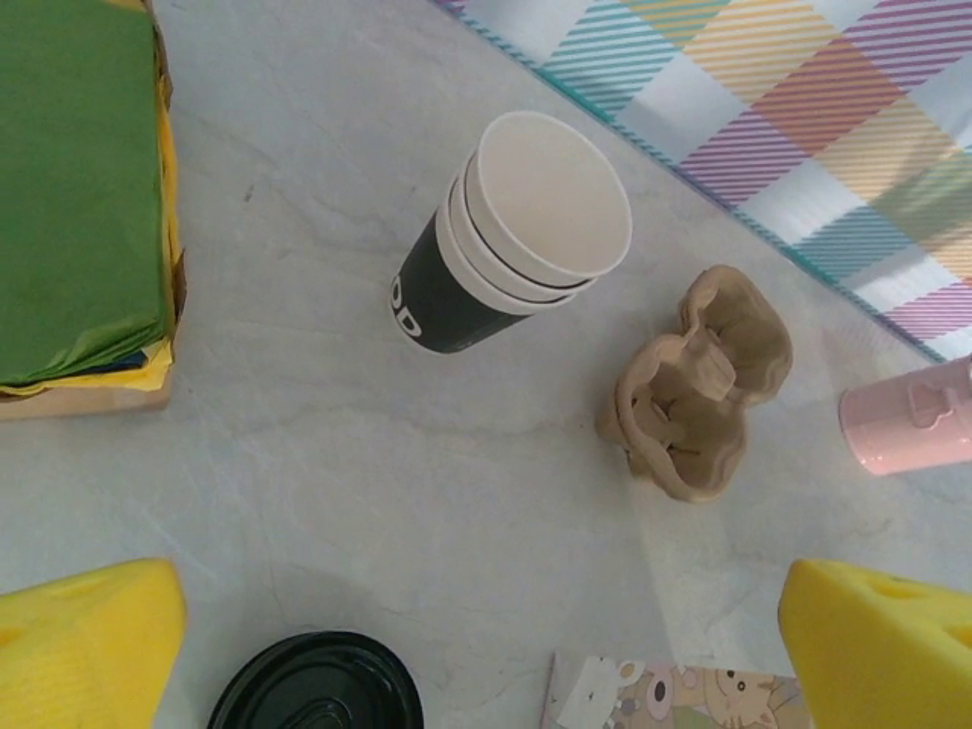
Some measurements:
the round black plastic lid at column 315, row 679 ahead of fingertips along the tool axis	11.0 centimeters.
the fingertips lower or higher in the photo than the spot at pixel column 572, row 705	Higher.
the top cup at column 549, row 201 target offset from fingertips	3.5 centimeters to the right, then 1.6 centimeters up, then 23.5 centimeters forward.
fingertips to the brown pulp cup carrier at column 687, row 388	38.1 centimeters.
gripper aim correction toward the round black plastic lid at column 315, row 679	7.4 centimeters to the left, then 17.1 centimeters down.
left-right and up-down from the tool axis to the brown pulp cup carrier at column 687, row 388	15.5 centimeters to the right, then 13.5 centimeters down.
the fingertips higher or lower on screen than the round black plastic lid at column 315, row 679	Higher.
